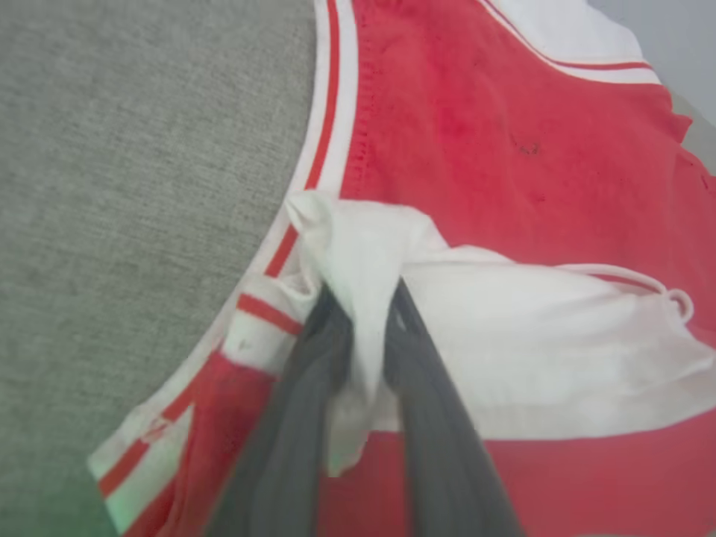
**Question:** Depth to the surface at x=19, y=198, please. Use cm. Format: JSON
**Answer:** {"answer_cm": 8.7}

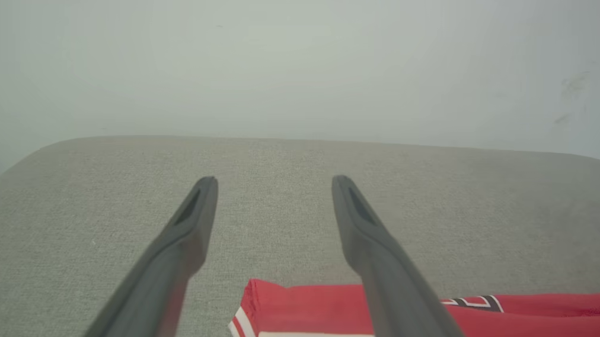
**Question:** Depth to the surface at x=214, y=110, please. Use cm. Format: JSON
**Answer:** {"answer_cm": 64.7}

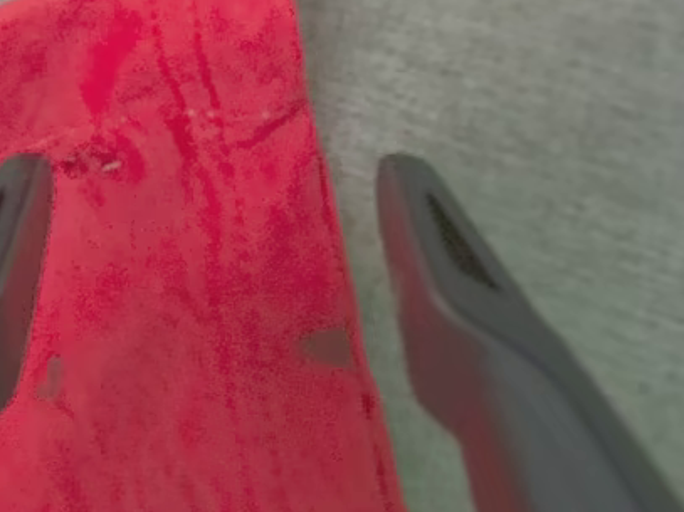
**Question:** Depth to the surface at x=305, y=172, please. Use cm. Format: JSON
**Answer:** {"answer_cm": 11.6}

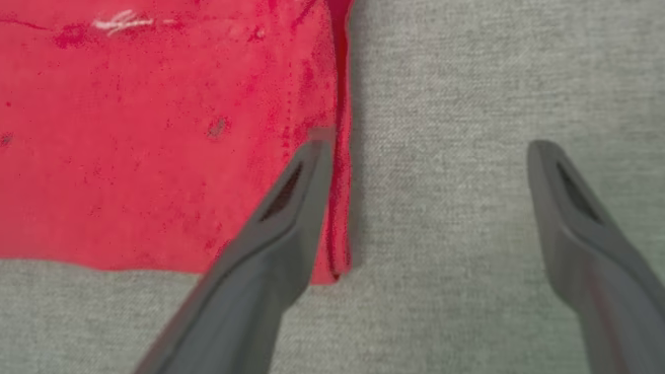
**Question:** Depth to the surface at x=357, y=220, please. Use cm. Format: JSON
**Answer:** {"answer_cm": 14.6}

